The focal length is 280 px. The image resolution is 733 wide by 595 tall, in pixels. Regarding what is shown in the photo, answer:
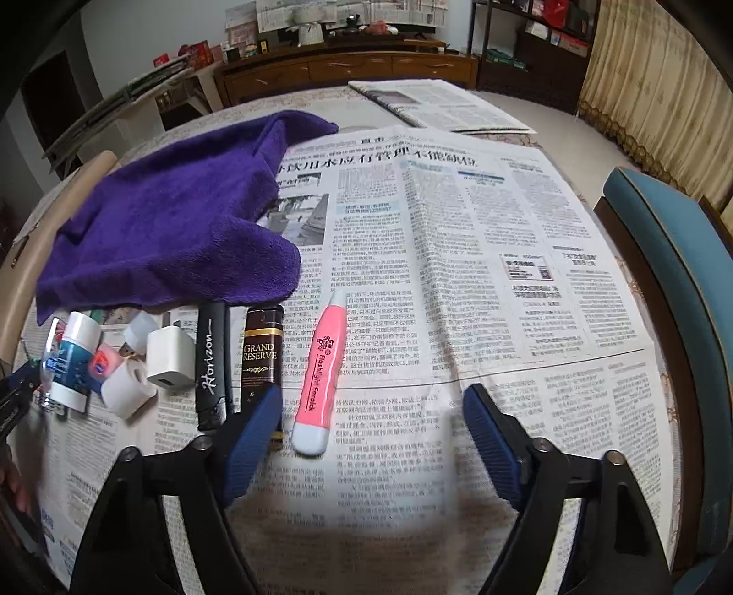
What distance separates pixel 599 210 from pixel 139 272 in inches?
34.43

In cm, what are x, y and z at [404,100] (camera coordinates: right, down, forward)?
(4.6, -30.4, 32.0)

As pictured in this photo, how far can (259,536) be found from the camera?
0.099 metres

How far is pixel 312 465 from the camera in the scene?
0.119 metres

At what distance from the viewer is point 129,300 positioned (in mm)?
157

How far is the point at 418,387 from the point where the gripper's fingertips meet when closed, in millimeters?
24

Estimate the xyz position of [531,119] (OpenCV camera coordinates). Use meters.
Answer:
(1.048, -1.272, 1.312)

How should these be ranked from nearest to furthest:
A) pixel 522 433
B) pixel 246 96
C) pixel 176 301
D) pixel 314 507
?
pixel 522 433 < pixel 314 507 < pixel 176 301 < pixel 246 96

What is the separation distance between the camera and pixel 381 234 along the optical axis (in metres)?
0.188

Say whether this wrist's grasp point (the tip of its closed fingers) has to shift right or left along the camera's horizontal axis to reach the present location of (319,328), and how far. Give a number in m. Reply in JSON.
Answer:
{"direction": "left", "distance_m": 0.028}

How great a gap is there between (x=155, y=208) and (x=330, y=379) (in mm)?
269

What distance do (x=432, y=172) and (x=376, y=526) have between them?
0.255m

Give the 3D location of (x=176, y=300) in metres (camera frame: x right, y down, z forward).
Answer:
(-0.133, -0.008, 0.159)

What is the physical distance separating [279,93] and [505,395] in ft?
7.083

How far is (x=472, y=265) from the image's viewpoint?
172mm

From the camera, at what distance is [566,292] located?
162 mm

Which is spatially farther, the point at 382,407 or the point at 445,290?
the point at 445,290

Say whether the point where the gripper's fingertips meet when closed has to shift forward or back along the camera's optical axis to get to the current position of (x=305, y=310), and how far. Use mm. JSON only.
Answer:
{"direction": "forward", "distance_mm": 32}

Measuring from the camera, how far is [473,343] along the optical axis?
0.475ft

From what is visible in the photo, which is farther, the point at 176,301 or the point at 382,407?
the point at 176,301

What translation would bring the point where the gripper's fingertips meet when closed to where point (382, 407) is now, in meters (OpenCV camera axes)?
(0.004, 0.010, 0.004)

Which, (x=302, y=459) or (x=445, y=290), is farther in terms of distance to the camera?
(x=445, y=290)

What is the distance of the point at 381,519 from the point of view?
10.6 cm

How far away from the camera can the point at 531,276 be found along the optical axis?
0.552 feet

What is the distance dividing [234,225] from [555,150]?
1.677 m

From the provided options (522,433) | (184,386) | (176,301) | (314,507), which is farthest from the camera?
(176,301)

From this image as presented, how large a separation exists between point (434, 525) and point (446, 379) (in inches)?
2.96
